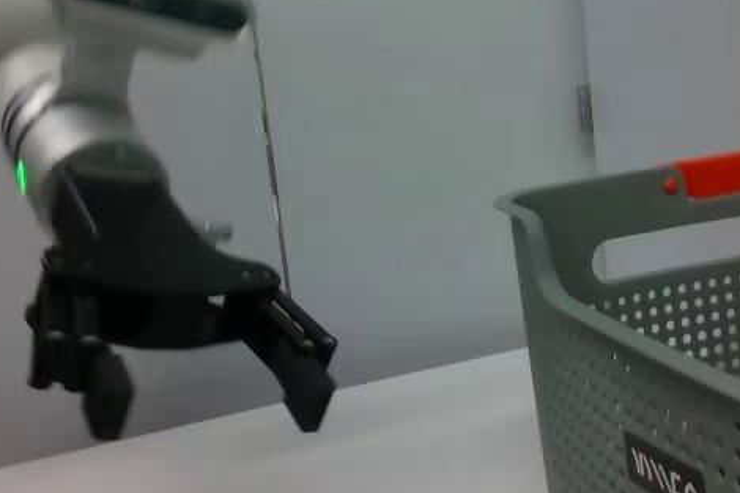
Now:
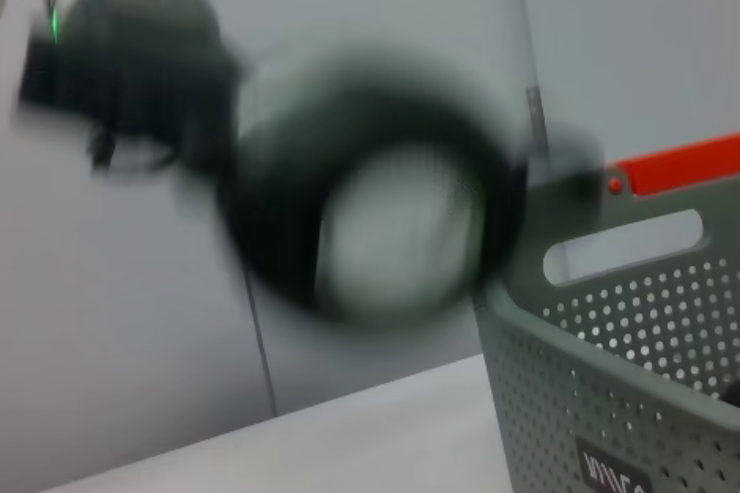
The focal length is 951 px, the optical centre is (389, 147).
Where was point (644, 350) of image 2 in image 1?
[688, 354]
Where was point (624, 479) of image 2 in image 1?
[674, 476]
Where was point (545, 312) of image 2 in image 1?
[591, 309]
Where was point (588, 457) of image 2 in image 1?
[635, 452]
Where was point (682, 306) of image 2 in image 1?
[730, 313]
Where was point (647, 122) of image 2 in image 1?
[701, 127]
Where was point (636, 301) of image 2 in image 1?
[684, 305]
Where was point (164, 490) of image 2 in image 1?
[192, 460]
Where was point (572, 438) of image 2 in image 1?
[620, 433]
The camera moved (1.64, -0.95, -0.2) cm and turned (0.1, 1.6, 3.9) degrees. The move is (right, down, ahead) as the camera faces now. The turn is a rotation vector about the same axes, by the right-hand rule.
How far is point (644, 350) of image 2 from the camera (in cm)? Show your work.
Match in image 1: (688, 354)
Lens distortion: small
Corrected for the turn = (688, 354) rotated by (-0.1, -1.6, -3.9) degrees = (672, 334)
Shift in x = 672 − 644 = 28 px
Pixels from centre = 672 − 389 = 283 px
Depth = (focal length × move right − pixels from centre × move ahead) ÷ shift = (951 × 1.64 − 283 × (-0.2)) ÷ 28 = (1559.64 − (-56.6)) ÷ 28 = 1616.24 ÷ 28 = 57.7 cm
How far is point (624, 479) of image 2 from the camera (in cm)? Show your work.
Match in image 1: (674, 476)
Lens distortion: small
Corrected for the turn = (674, 476) rotated by (-0.1, -1.6, -3.9) degrees = (667, 456)
Shift in x = 667 − 624 = 43 px
Pixels from centre = 667 − 389 = 278 px
Depth = (focal length × move right − pixels from centre × move ahead) ÷ shift = (951 × 1.64 − 278 × (-0.2)) ÷ 43 = (1559.64 − (-55.6)) ÷ 43 = 1615.24 ÷ 43 = 37.6 cm
